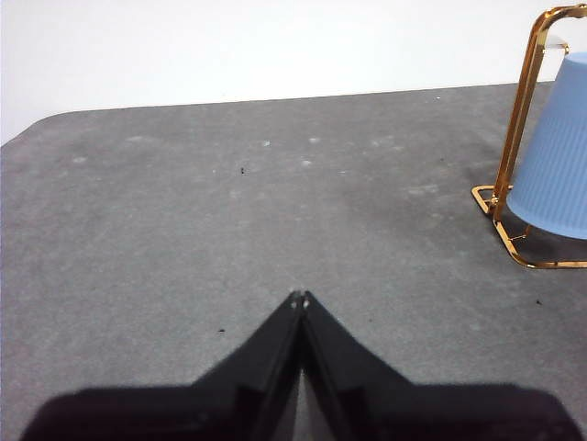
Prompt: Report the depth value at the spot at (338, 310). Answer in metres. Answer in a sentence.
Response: Relative to the camera, the spot at (338, 310) sits at a depth of 0.296m.

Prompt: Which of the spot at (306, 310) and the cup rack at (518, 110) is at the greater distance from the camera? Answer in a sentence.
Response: As for the spot at (306, 310) and the cup rack at (518, 110), the farther away is the cup rack at (518, 110).

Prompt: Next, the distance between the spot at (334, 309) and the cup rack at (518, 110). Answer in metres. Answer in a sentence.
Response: A straight line from the spot at (334, 309) to the cup rack at (518, 110) would be 0.211m long.

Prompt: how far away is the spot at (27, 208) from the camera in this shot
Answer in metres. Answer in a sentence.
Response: The distance between the lens and the spot at (27, 208) is 0.437m.

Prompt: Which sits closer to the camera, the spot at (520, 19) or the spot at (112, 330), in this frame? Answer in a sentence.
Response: Depth-wise, of the spot at (520, 19) and the spot at (112, 330), the nearer is the spot at (112, 330).

